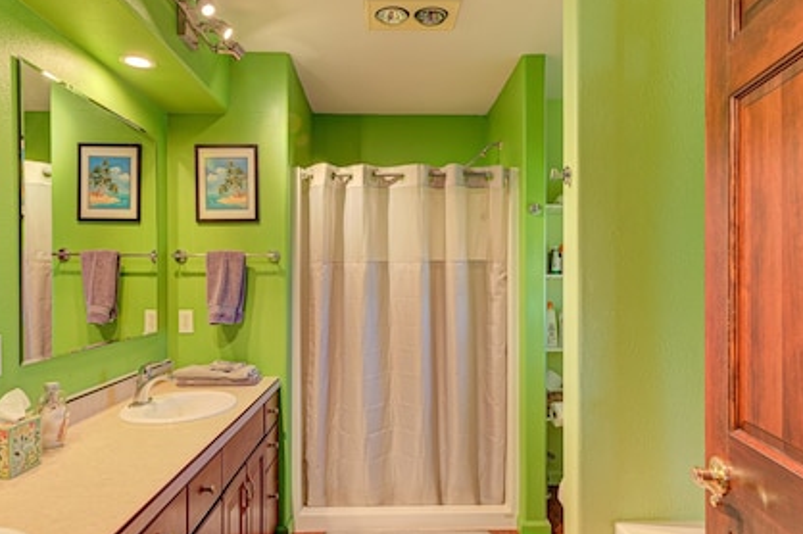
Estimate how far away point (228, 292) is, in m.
2.39
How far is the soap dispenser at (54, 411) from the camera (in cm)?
144.8
